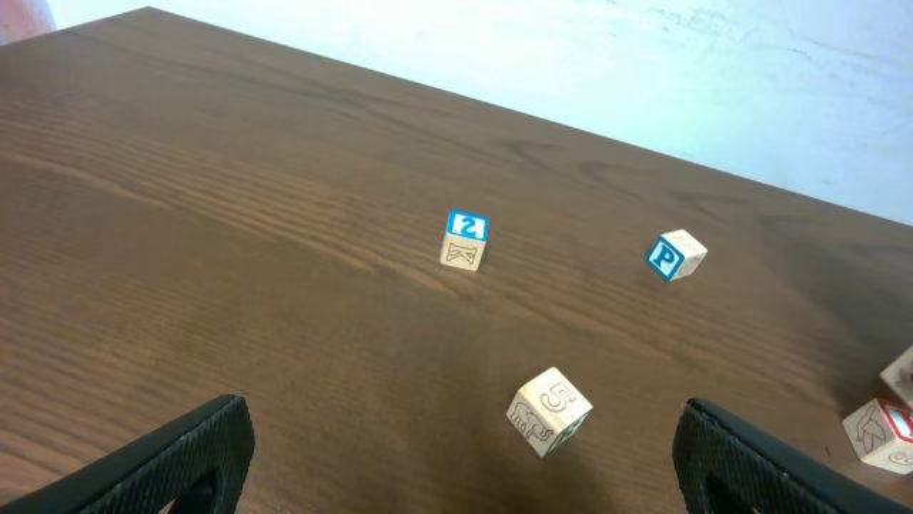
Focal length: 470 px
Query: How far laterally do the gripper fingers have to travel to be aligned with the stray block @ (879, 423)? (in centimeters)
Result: right 26
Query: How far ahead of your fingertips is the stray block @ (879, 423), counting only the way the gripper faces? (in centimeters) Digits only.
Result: 14
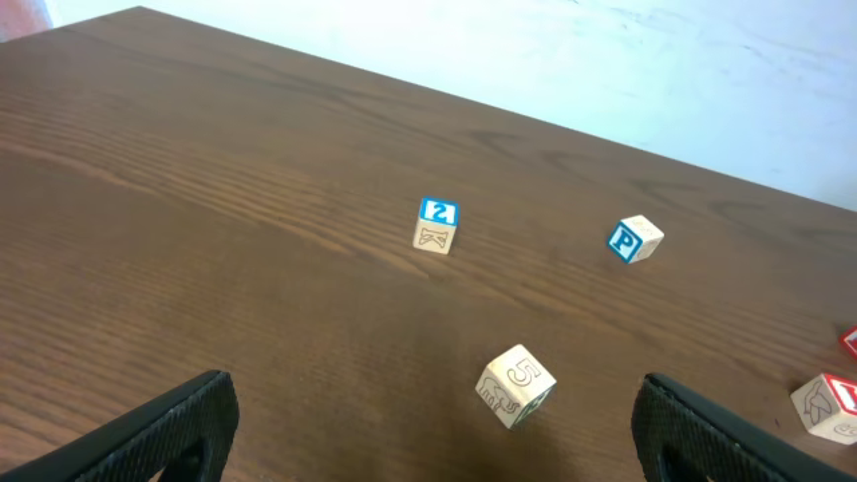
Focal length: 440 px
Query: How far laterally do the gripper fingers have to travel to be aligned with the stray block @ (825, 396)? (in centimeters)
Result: right 26
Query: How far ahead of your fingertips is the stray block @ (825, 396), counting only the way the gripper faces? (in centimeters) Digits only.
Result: 14
